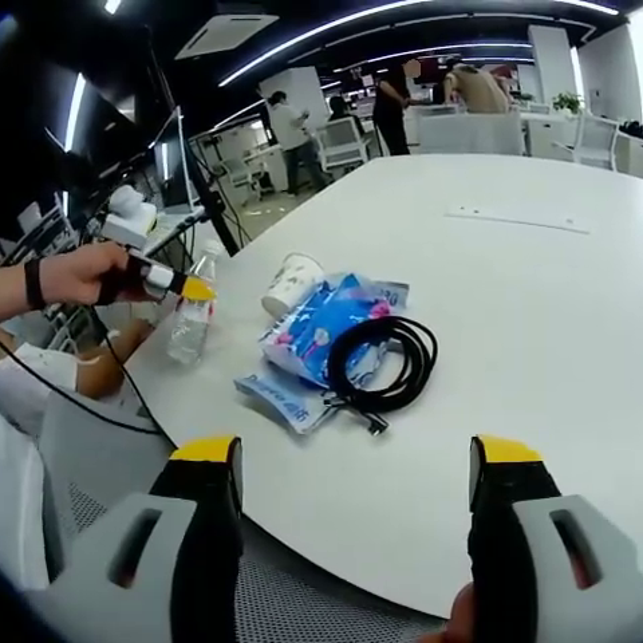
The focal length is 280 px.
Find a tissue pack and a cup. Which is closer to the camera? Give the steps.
Tissue pack: pixel (315, 324), depth ~ 30.3 cm
Cup: pixel (291, 284), depth ~ 36.5 cm
Depths: 30.3 < 36.5
Closer to the camera: tissue pack
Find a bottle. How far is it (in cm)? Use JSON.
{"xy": [190, 322], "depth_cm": 34.4}
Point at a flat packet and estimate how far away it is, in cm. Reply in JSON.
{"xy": [281, 395], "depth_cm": 27.9}
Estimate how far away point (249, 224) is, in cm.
334.7
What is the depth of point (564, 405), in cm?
19.5
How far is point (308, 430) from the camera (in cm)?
25.1
